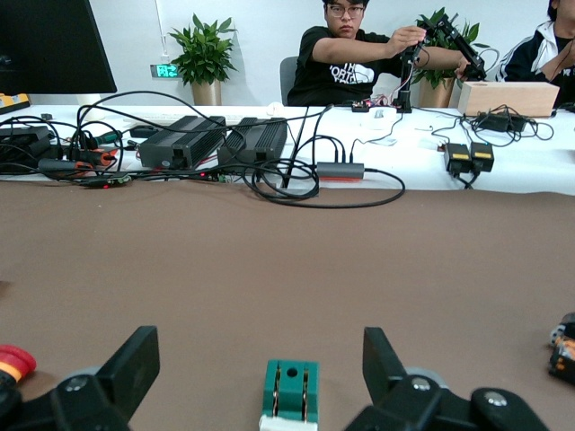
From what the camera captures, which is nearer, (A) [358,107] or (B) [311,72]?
(A) [358,107]

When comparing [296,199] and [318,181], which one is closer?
[296,199]

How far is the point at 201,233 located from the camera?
21.13 inches

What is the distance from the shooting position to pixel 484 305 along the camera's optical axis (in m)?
0.392

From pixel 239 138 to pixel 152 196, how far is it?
23.0cm

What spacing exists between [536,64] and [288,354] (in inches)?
59.38

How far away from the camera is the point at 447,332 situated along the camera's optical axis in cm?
36.1

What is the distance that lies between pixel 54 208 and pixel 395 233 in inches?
23.09

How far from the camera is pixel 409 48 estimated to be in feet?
4.097

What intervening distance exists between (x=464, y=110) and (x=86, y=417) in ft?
4.258

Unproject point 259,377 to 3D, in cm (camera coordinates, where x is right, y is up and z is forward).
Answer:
(-2.9, -14.6, 32.1)

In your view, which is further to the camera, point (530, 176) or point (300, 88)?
point (300, 88)

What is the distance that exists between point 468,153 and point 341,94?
0.964 metres

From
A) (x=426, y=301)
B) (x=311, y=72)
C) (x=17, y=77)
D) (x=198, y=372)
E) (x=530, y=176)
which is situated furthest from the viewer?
(x=311, y=72)

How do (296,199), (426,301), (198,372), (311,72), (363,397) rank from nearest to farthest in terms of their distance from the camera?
(363,397)
(198,372)
(426,301)
(296,199)
(311,72)

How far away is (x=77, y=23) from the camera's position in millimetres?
697

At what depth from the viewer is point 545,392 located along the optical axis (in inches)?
11.88

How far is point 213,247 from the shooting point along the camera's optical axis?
50.3 cm

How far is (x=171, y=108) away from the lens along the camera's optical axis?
1.304 metres

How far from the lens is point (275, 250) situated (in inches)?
19.34

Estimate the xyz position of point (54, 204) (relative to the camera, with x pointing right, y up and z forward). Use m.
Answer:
(-0.428, 0.028, 0.627)

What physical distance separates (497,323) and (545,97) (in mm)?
1041

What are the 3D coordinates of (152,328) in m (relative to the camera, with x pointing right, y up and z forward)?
(-0.060, -0.047, 0.151)
